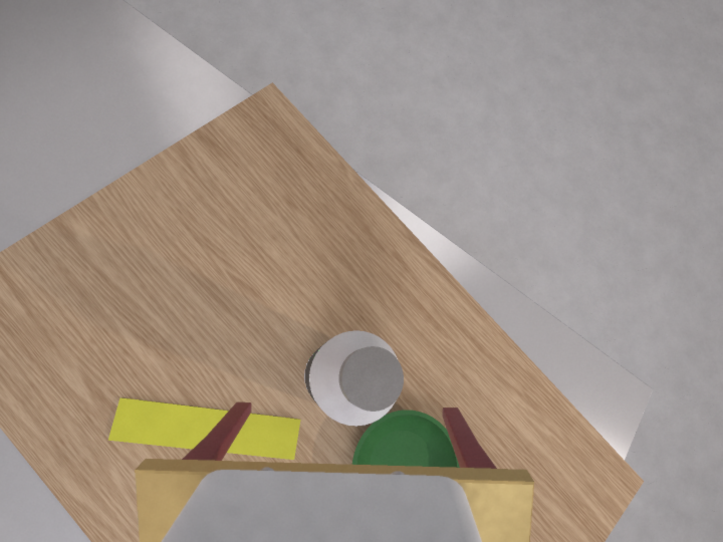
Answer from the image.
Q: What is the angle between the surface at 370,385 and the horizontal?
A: 0°
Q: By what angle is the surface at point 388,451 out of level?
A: 0°
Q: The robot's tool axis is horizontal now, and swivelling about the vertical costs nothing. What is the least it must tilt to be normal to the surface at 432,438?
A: 49°
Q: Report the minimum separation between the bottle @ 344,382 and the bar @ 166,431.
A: 18 mm
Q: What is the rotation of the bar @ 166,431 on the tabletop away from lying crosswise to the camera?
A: 8°
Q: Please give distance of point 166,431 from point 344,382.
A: 199 mm
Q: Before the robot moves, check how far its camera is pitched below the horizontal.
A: 73°
